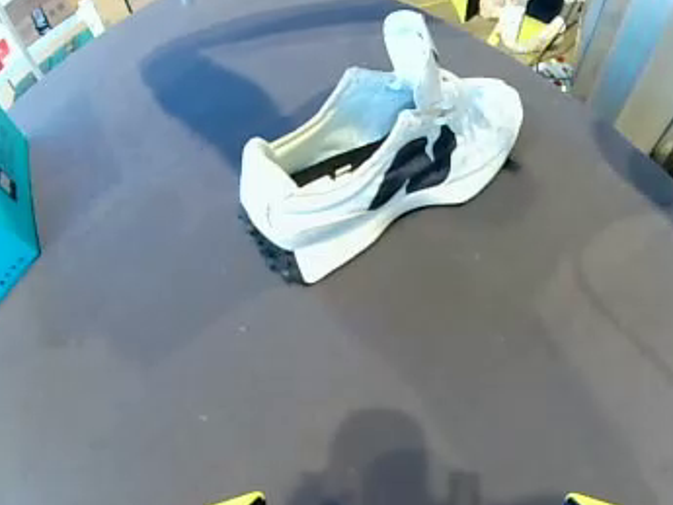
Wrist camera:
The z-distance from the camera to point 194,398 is 0.311 meters.
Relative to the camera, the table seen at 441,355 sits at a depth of 0.299 meters.
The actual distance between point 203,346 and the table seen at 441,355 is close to 0.197 meters.
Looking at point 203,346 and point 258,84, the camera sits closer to point 203,346.
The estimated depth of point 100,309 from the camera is 0.373 meters.
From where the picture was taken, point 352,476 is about 0.263 meters away.
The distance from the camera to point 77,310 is 0.378 meters.
